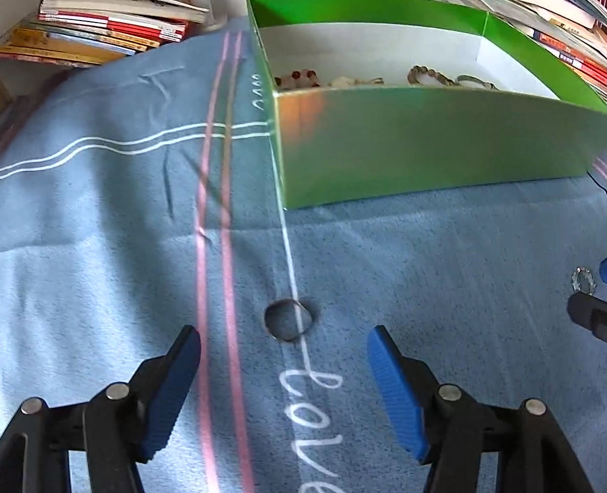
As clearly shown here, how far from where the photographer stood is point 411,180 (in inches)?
6.58

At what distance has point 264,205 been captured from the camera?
0.176 m

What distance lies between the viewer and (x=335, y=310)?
0.466ft

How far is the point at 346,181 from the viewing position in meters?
0.159

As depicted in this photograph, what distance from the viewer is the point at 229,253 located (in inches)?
6.22

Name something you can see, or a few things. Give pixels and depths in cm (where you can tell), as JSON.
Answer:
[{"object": "studded ring", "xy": [583, 279]}, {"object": "green box", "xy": [436, 144], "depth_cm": 14.5}, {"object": "plain metal ring", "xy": [288, 320]}]

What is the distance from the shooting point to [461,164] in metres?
0.161

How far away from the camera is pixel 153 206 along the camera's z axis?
177 mm

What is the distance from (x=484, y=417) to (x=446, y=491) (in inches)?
1.09

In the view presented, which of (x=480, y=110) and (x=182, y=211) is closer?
(x=480, y=110)

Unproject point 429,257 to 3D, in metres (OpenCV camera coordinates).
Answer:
(0.066, 0.006, 0.156)

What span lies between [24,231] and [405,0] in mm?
400

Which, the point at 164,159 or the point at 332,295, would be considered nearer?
the point at 332,295

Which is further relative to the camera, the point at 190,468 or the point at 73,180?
the point at 73,180

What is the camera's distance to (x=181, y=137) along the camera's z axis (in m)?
0.212

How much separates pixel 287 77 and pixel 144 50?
0.223 meters

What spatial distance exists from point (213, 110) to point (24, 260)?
0.186 metres

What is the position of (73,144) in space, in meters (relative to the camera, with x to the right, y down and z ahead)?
(-0.204, -0.093, 0.216)
